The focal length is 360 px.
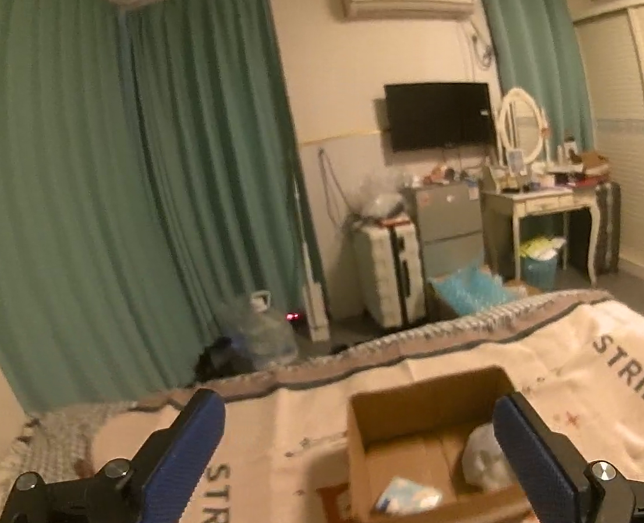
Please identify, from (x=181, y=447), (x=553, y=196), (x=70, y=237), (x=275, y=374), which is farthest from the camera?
(x=553, y=196)

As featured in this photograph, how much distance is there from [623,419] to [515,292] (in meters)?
1.298

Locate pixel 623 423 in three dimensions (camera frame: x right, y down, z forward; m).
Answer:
(0.457, 0.236, 0.359)

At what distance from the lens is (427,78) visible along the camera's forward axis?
6.560ft

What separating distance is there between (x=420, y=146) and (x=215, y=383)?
1.876 metres

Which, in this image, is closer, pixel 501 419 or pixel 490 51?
pixel 501 419

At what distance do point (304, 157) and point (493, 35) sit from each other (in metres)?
1.587

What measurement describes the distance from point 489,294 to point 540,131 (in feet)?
4.542

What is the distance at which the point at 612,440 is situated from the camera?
34.6 centimetres

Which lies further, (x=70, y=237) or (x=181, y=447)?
(x=70, y=237)

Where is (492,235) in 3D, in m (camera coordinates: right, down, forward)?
(1.071, -0.180, 2.090)

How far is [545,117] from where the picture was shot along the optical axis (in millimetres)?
2032

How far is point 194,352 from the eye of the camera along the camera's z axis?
2.059m

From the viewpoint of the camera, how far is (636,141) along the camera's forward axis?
1679 mm

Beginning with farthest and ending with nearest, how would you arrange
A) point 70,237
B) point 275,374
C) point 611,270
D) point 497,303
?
point 611,270 > point 497,303 > point 70,237 > point 275,374

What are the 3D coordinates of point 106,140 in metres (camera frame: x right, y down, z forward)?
(-1.086, -0.628, 1.504)

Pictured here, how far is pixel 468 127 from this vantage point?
2047 mm

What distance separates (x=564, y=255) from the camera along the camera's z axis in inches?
85.80

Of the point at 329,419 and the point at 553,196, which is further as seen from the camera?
the point at 553,196

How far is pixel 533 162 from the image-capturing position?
82.25 inches

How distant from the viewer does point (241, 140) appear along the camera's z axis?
2.081 metres

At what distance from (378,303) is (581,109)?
2.174m

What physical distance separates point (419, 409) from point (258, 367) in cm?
145.9
